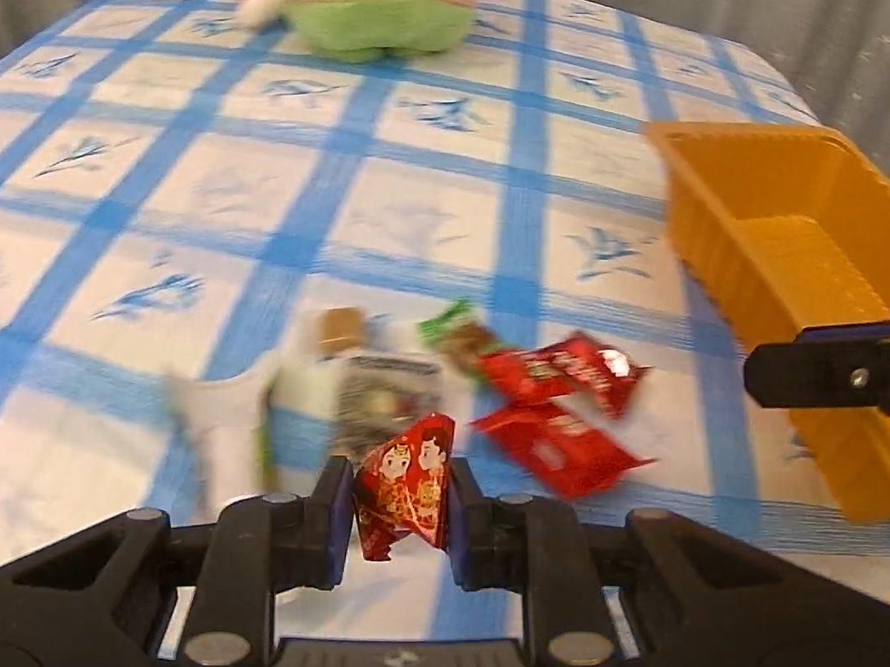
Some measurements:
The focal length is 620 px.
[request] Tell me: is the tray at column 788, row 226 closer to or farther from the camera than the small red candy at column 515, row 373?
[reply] Farther
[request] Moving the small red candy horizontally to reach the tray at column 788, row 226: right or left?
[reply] Right
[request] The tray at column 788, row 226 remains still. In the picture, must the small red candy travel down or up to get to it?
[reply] Up
